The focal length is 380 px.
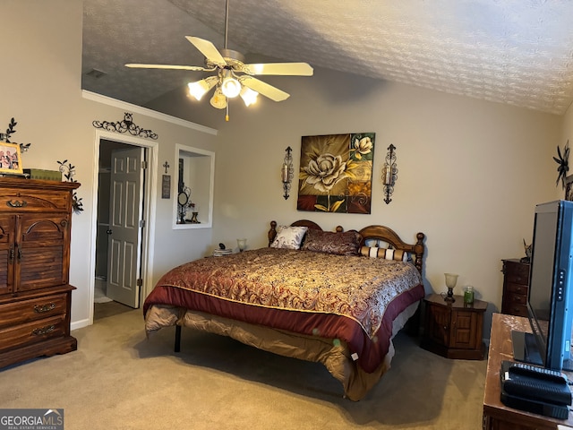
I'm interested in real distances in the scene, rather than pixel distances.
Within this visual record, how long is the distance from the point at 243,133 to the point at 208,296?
307 cm

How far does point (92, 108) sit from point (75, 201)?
99cm

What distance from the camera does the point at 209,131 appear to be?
553 centimetres

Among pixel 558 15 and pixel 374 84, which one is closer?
pixel 558 15

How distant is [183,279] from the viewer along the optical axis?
10.3 feet

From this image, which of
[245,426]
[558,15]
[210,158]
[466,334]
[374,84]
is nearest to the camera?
[558,15]

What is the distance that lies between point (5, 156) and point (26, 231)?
2.12 ft

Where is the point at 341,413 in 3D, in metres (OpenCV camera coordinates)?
(0.37, 1.32, 2.50)

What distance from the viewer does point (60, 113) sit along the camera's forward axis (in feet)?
12.0

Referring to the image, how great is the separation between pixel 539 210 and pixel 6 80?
4.04m

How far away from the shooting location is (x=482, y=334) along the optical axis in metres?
3.53

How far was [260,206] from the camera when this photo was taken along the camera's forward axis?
17.5 ft

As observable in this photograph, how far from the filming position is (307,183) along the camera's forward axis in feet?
16.2

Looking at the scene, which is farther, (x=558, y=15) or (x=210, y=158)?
(x=210, y=158)

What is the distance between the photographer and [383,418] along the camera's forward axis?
8.04ft

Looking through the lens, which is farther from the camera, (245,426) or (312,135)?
(312,135)

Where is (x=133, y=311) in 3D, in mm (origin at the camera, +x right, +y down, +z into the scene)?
(-1891, 1192, 4648)

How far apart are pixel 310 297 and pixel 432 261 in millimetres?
2165

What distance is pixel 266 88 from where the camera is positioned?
2914mm

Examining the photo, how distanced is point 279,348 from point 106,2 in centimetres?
376

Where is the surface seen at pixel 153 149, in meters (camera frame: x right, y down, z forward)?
(-1.66, -0.82, 4.70)

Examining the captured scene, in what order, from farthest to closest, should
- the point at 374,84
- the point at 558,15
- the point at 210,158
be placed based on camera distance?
the point at 210,158
the point at 374,84
the point at 558,15

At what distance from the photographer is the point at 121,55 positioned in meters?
4.70
